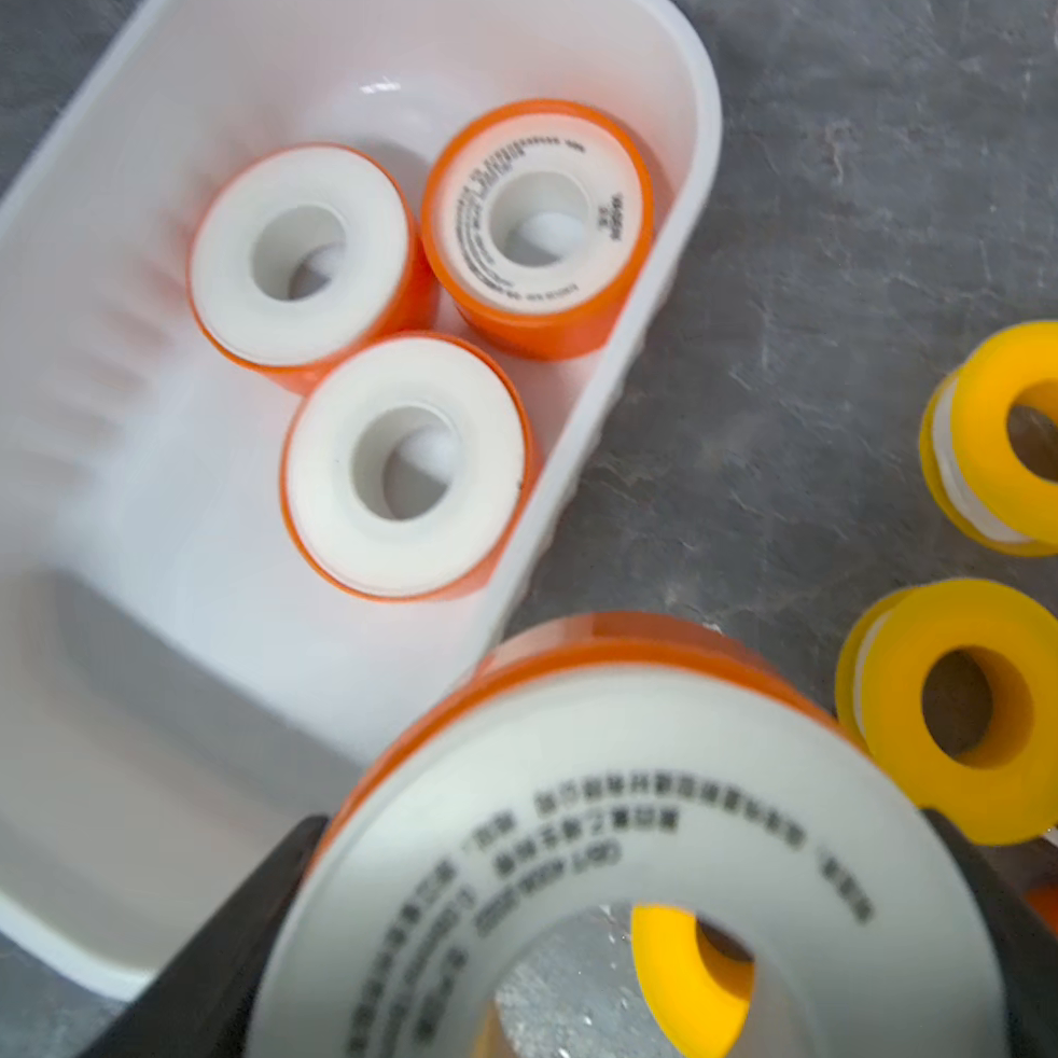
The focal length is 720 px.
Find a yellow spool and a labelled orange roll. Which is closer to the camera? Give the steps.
Yellow spool: at (1047, 366), depth ≈ 19.7 cm
Labelled orange roll: at (538, 213), depth ≈ 23.0 cm
Compare the depths: 19.7 < 23.0
Answer: yellow spool
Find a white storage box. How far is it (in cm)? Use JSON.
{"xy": [78, 685], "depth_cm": 21.5}
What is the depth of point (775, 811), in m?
0.07
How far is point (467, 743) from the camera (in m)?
0.07
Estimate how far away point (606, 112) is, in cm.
22.5
